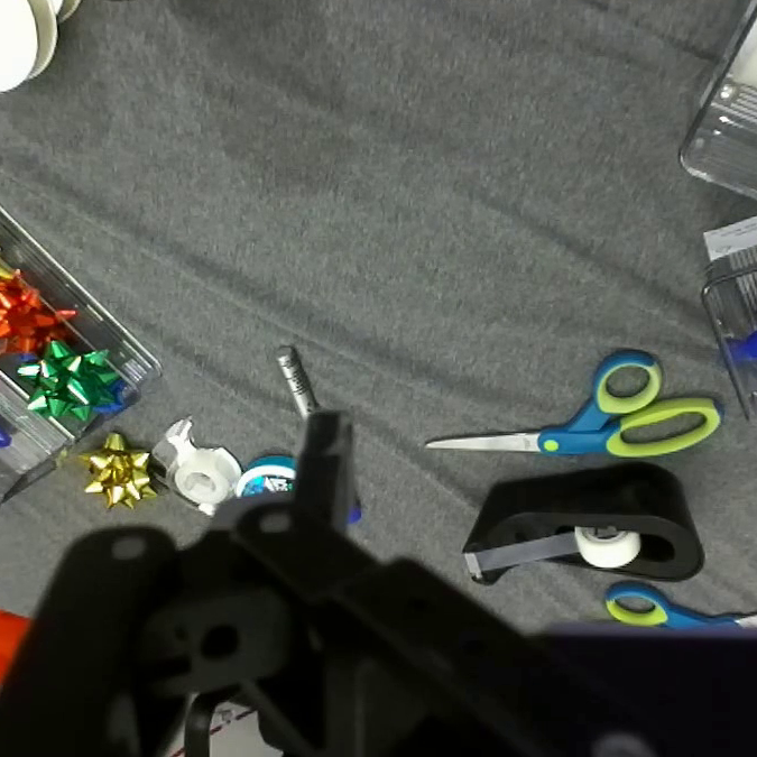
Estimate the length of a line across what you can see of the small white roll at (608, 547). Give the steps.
Physical size ≈ 4.1 cm
Opposite edges: (578, 547), (640, 549)
Size in the image = √((640 − 578)² + (549 − 547)²) = 62 px
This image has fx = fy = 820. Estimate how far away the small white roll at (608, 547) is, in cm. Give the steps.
Distance from the camera = focal length × physical size ÷ size in the image = 820 × 4.1 ÷ 62 = 54.2 cm
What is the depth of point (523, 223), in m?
0.51
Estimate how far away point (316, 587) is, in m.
0.10
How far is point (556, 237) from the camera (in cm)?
51.0
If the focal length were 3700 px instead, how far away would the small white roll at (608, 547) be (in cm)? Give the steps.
Distance from the camera = focal length × physical size ÷ size in the image = 3700 × 4.1 ÷ 62 = 244.7 cm
